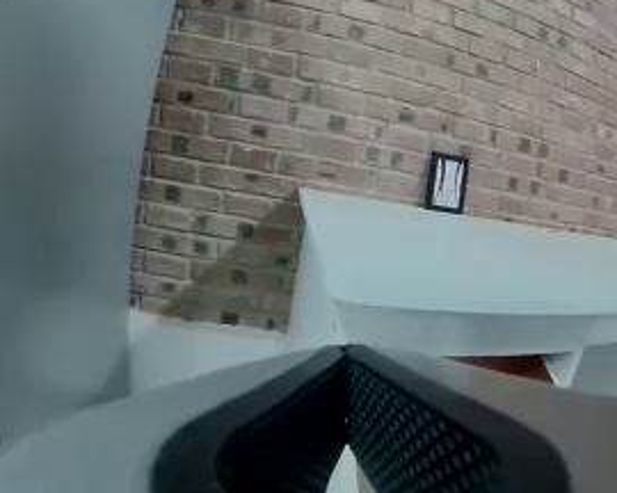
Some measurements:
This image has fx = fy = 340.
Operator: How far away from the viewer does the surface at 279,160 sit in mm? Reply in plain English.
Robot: Seen from the camera, the surface at 279,160 lies at a depth of 792 millimeters.
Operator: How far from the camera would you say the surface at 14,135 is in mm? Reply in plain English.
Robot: The depth of the surface at 14,135 is 288 millimeters.
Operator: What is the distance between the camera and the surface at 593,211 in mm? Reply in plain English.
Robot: The distance from the camera to the surface at 593,211 is 929 millimeters.
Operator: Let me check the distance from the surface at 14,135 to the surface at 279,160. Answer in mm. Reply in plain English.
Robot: The real-world distance between the surface at 14,135 and the surface at 279,160 is approximately 567 millimeters.
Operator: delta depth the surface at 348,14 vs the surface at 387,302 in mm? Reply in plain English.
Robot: The surface at 348,14 sits deeper in the scene than the surface at 387,302, by 449 millimeters.
